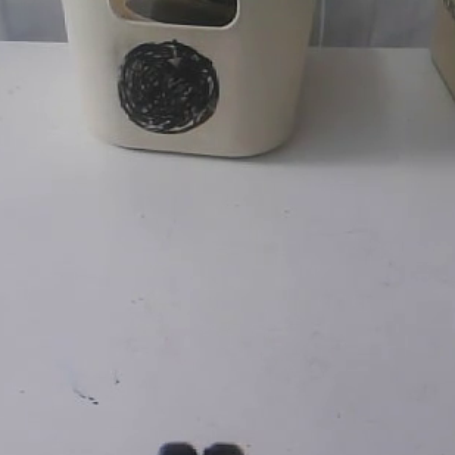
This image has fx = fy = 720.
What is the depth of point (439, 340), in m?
0.365
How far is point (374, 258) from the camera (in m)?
0.420
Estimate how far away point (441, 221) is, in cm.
45.2
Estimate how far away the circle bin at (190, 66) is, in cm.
47.2
